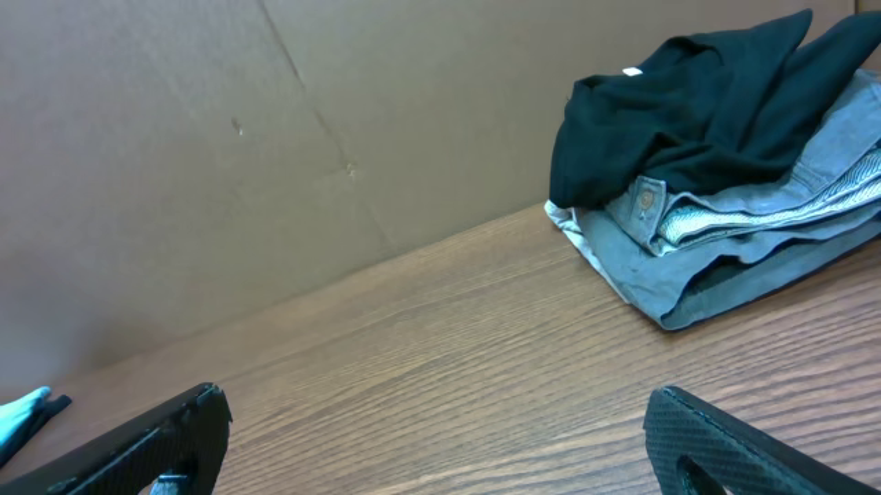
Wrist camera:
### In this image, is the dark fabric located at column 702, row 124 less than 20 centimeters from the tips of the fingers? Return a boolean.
False

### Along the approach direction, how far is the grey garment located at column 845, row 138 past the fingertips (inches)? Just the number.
9.6

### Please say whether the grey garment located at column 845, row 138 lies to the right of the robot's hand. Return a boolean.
True

